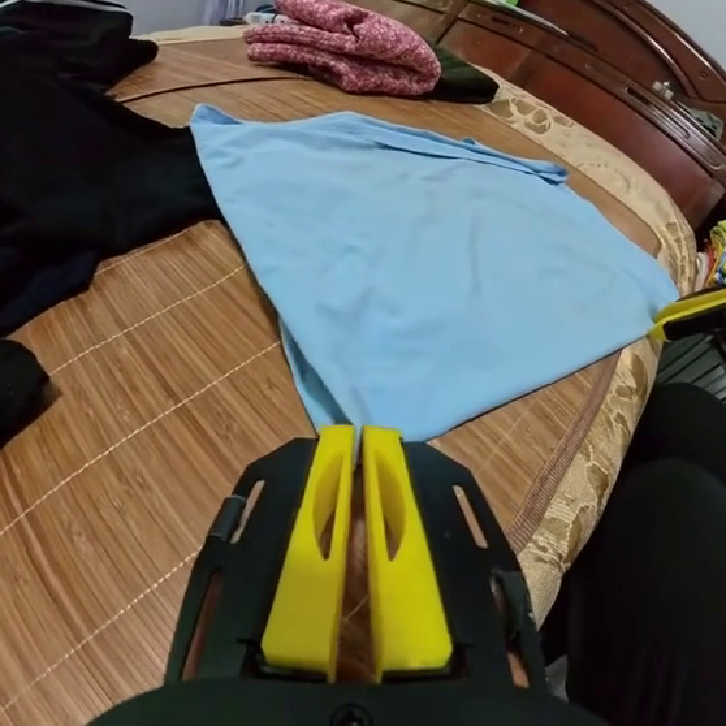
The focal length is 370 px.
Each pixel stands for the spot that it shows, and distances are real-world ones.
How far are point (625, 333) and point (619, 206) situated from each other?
0.62 meters

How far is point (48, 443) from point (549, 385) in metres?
0.33

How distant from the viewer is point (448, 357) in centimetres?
24.4

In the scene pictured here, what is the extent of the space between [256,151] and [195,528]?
351mm

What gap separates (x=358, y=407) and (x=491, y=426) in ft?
0.30

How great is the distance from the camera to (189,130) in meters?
0.35

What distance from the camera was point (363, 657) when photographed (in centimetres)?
12.6

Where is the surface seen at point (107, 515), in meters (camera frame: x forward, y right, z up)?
(0.137, -0.122, -0.067)

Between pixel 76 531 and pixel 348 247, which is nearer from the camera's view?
pixel 76 531

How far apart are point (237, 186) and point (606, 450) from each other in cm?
37.5

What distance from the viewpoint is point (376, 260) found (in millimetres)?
283

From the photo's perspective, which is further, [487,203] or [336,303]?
[487,203]

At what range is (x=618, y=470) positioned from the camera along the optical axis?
0.25 meters

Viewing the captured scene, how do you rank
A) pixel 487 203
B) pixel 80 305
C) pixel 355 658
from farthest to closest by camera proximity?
pixel 487 203
pixel 80 305
pixel 355 658

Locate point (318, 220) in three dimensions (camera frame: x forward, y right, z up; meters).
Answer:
(0.297, -0.036, 0.119)

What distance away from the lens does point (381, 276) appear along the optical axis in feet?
0.90

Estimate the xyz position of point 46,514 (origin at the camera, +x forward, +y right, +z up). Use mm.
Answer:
(127, -156, -65)

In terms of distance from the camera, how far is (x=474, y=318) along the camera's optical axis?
277 millimetres

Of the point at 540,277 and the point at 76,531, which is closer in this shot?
the point at 76,531

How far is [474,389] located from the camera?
0.23m

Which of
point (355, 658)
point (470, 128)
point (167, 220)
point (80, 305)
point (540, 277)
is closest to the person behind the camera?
point (355, 658)

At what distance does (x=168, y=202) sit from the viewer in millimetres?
276

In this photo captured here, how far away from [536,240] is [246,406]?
37.8 cm
